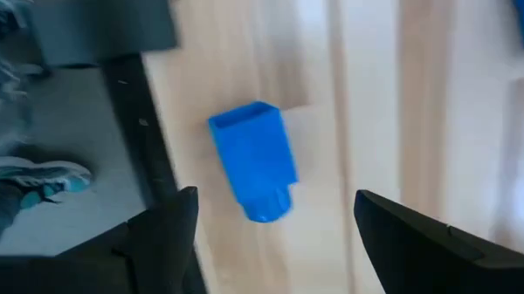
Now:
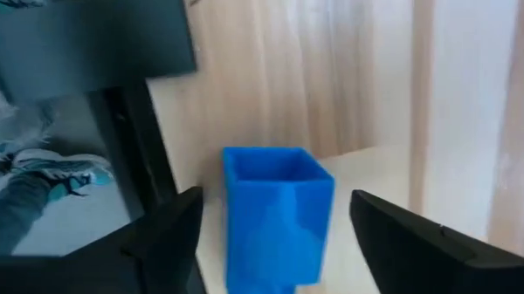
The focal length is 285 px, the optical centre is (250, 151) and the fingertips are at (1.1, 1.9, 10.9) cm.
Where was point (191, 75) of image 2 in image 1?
[175, 51]
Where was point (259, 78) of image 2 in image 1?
[221, 48]
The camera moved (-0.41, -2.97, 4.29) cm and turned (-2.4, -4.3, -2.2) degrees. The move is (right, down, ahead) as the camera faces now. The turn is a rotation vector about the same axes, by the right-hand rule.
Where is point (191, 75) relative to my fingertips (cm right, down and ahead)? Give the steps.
In image 1: (175, 51)
Lens distortion: small
Corrected for the turn = (175, 51) rotated by (2.4, 4.3, 2.2) degrees = (201, 37)
Disparity in y = 37 - 75 = -38 px
Pixels from centre = 37 - 151 = -114 px
Depth = (focal length * move down - pixels from centre * move ahead) / disparity = (285 * (-2.97) - (-114) * 4.29) / (-38) = (-846.45 - (-489.06)) / (-38) = -357.39 / (-38) = 9.4 cm
Right of the camera = (x - centre x) * depth / focal length = (191 - 250) * 9.4 / 285 = -1.9 cm
Down from the camera = (y - centre y) * depth / focal length = (75 - 151) * 9.4 / 285 = -2.5 cm
From the fingertips = (right, down, depth) - fingertips = (-1.9, -2.5, 9.4) - (1.1, 1.9, 10.9) = (-3.0, -4.4, -1.5) cm
Between the fingers? no
